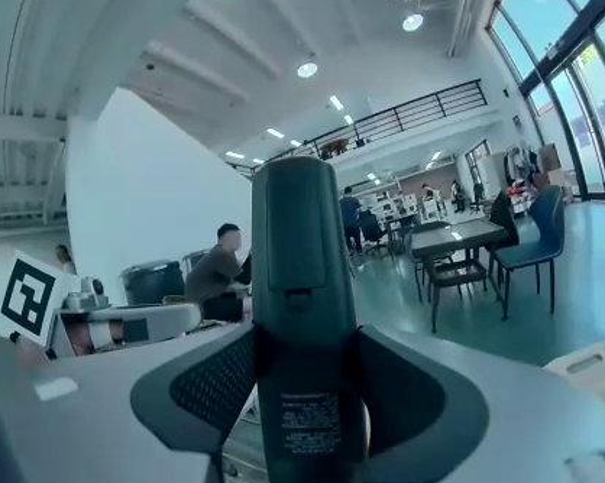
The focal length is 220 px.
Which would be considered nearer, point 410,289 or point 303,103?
point 410,289

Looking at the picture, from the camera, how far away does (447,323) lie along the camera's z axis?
1402 mm

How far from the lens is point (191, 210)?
113.88 inches

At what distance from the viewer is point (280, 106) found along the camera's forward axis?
20.706ft

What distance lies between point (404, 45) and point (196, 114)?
6885 mm

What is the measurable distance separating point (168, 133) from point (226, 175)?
1278 mm

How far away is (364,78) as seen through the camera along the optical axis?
510.1cm

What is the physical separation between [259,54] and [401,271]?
634.4 centimetres

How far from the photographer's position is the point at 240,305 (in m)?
1.666

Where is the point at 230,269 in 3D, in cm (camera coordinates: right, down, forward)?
(-55.6, 22.3, 167.3)

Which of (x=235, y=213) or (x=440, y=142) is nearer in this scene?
(x=235, y=213)

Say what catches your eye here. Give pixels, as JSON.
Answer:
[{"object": "remote", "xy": [304, 321]}]

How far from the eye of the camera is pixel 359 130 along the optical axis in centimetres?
573.8

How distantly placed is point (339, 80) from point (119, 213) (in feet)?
20.877

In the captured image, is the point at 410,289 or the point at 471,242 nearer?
the point at 471,242

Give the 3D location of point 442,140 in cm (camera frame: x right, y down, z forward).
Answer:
(366.5, -259.9, 476.6)

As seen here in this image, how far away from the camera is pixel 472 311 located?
1.387m

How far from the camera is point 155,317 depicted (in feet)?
0.559
